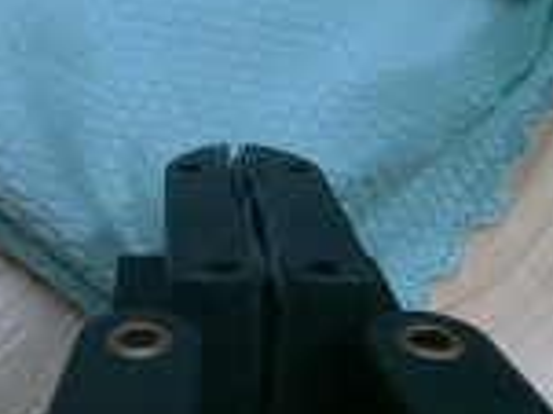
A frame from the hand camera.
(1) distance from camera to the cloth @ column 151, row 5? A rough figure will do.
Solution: ~5in.
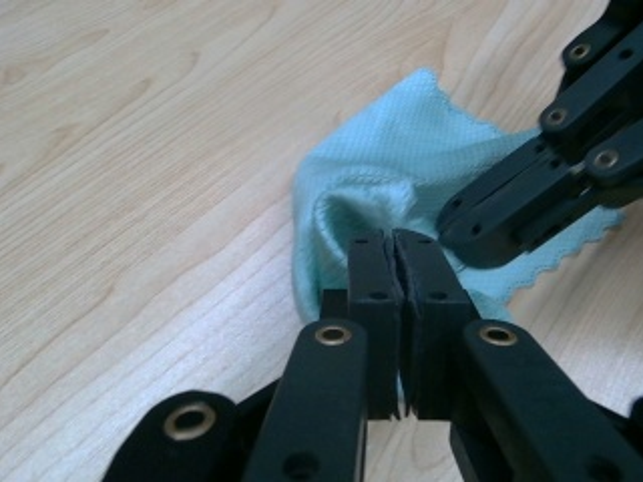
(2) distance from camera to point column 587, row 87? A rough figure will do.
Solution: ~5in.
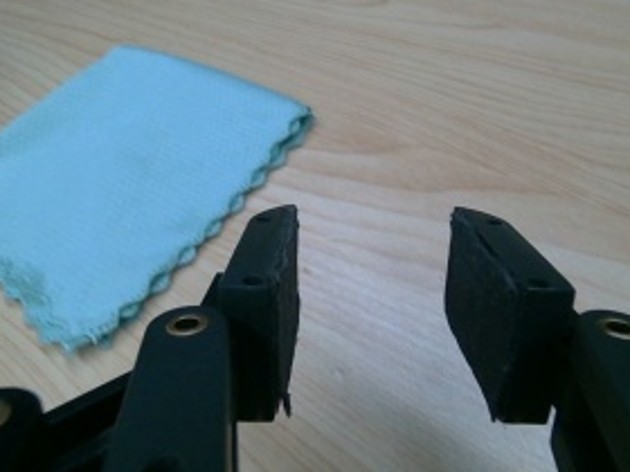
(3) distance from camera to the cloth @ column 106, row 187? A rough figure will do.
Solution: ~8in.
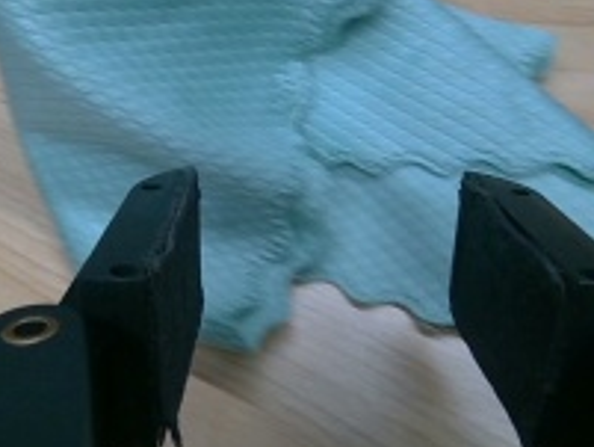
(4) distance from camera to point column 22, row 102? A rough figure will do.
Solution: ~5in.
